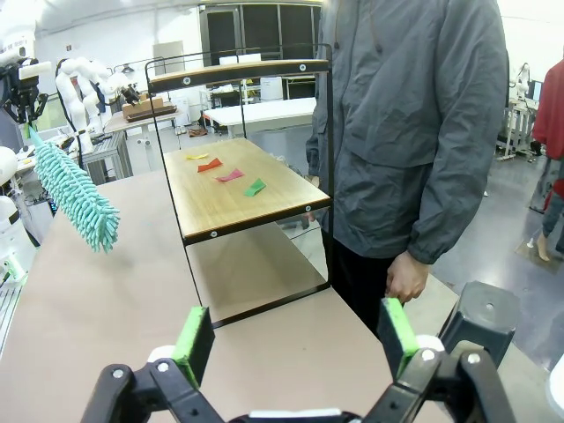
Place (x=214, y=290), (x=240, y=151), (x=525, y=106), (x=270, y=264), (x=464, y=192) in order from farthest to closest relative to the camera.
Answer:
(x=525, y=106)
(x=240, y=151)
(x=270, y=264)
(x=214, y=290)
(x=464, y=192)

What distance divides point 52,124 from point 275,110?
2213 mm

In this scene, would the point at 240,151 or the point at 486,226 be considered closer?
the point at 240,151

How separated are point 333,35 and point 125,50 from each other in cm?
563.5

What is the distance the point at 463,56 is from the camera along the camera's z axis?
360mm

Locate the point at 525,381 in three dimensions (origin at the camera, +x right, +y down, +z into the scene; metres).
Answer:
(1.026, 0.686, 0.928)

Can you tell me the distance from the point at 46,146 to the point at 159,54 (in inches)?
223.70

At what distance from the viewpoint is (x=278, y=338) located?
42.8 centimetres

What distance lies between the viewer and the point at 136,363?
0.387m

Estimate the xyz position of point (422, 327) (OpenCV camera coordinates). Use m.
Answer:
(0.677, 0.525, 1.379)

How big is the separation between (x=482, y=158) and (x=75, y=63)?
2433 millimetres

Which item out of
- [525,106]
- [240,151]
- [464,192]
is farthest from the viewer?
[525,106]

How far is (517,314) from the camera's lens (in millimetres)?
889

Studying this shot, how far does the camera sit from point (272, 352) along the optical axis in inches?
16.01

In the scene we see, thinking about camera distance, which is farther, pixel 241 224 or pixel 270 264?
pixel 270 264

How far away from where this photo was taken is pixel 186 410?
7.9cm

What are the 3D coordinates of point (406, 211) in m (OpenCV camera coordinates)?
(0.218, -0.014, 0.533)

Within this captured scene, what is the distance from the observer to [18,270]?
0.737 metres

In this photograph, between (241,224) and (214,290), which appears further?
(214,290)

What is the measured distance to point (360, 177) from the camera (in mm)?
548

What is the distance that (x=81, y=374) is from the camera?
359 millimetres

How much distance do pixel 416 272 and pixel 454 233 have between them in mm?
97

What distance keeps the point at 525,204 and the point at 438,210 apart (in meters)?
2.782
